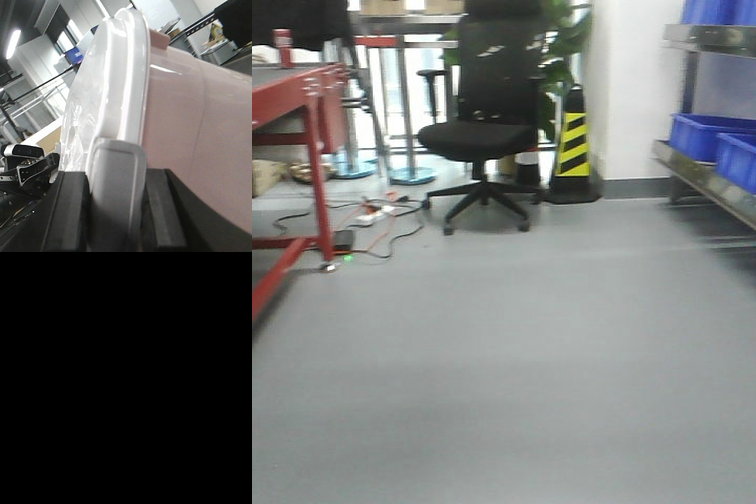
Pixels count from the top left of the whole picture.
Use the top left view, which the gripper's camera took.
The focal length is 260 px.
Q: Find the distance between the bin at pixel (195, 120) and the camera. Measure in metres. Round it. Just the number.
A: 0.14
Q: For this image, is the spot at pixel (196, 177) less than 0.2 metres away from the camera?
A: Yep
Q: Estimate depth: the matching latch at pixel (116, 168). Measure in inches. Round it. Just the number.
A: 4
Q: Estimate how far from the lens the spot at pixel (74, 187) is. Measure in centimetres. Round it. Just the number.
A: 9
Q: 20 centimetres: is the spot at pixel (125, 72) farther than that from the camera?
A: Nope
